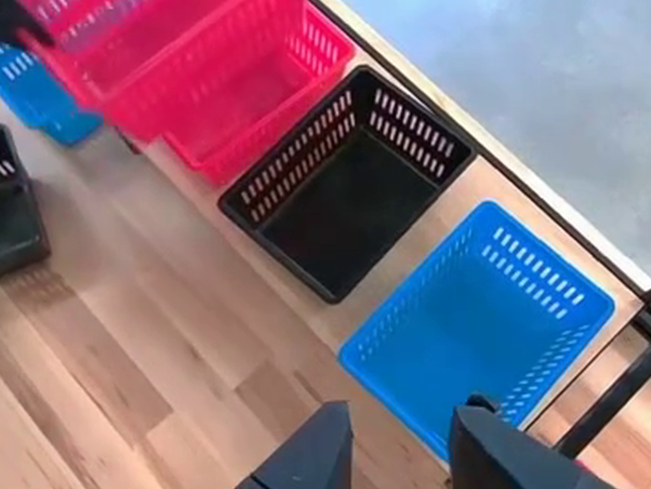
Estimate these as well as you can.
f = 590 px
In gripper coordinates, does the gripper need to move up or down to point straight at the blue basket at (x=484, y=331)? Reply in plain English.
Go down.
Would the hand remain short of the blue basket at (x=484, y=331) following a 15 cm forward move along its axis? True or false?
True
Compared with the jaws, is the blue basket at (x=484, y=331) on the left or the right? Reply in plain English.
right
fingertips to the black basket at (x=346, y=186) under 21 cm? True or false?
False
